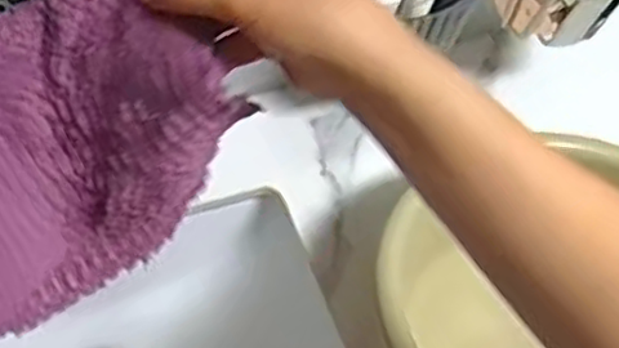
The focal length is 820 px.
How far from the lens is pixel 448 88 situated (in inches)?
14.21

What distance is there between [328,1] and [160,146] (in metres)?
0.113

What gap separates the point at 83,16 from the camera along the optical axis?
15.65 inches

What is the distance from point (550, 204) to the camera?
364 mm

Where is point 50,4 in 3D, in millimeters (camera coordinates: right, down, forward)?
(-130, -85, 397)

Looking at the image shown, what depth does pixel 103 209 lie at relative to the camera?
44.0cm

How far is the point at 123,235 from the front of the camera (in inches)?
18.25

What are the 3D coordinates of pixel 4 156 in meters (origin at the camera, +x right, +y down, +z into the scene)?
(-0.163, -0.009, 0.420)

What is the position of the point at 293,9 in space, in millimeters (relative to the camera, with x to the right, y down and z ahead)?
(-8, -71, 355)

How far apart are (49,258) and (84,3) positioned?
149mm

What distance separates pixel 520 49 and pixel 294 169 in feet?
0.946

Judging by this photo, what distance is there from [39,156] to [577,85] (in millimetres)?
617

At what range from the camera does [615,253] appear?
0.361m

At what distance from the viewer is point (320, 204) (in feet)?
2.496

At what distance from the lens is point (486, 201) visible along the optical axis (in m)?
0.372

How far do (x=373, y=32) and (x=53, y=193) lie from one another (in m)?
0.201

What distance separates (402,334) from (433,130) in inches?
9.95

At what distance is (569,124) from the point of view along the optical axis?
2.925ft
